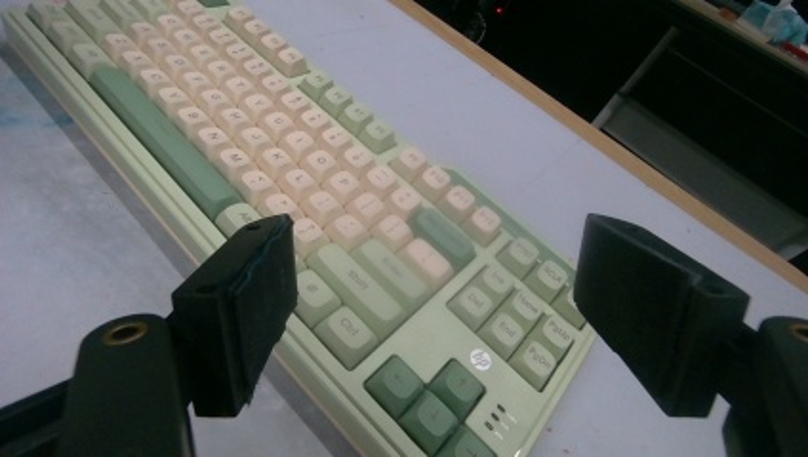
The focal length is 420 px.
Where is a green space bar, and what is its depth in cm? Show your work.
Position in the image: (206, 185)
Opposite edges: (151, 151), (177, 128)
Span in pixels = √((177 − 151)² + (151 − 128)²) = 35 px
Physical span ≈ 1.7 cm
Distance = focal length × physical span / span in pixels = 420 × 1.7 / 35 = 20.4 cm
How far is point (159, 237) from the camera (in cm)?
20.1
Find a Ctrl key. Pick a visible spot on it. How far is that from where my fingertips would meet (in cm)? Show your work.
Where the fingertips would meet: at (436, 252), depth ≈ 11.2 cm
Ctrl key: at (343, 332), depth ≈ 17.0 cm
Forward = object depth − fingertip depth = 17.0 − 11.2 = 5.8 cm
Right of the fingertips ≈ -3.3 cm
Down from the fingertips ≈ 3.6 cm
Distance = √(forward² + right² + down²) = √(5.8² + (-3.3)² + 3.6²) = 7.6 cm
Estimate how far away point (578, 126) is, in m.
0.478
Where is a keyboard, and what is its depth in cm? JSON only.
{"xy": [433, 347], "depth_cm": 18.4}
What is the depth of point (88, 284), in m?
0.176
